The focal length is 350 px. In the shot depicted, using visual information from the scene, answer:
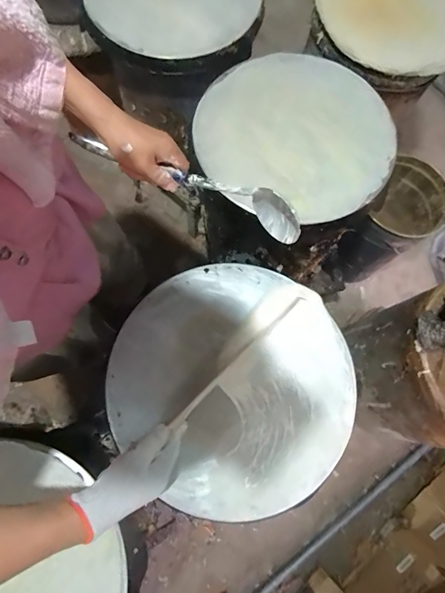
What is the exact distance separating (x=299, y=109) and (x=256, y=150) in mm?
128

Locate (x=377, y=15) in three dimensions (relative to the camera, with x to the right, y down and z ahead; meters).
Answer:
(0.381, -0.691, 0.849)

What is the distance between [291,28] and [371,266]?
57.01 inches

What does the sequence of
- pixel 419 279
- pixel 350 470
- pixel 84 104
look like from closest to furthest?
pixel 84 104
pixel 350 470
pixel 419 279

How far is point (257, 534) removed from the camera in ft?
3.771

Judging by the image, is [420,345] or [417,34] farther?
[417,34]

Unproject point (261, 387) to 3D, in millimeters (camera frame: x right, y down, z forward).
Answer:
(60, 143, 545)

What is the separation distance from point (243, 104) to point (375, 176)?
0.294 m

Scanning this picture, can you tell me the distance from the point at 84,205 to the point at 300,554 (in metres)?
1.285

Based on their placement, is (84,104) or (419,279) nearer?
(84,104)

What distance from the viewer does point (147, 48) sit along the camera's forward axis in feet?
2.359

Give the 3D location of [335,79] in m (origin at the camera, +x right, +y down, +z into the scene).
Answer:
(0.231, -0.446, 0.709)

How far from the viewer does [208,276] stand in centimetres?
60.0

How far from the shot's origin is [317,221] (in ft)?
2.050

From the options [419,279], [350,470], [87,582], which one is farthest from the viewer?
[419,279]

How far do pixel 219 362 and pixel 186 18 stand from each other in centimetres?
71.9

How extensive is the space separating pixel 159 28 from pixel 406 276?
1.269 meters

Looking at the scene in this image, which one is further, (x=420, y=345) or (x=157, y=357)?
(x=420, y=345)

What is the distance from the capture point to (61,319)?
520 millimetres

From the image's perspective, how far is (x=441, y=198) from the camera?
1.118 meters

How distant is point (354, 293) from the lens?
142.9 cm

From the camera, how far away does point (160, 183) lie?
1.522 ft

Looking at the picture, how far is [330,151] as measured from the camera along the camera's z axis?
2.153 feet
